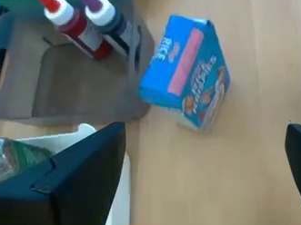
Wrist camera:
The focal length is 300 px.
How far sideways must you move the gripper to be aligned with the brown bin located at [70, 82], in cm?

left by 15.9 cm

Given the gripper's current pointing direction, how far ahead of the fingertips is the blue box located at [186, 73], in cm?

11.6 cm

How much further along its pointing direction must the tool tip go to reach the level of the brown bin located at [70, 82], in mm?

286 mm

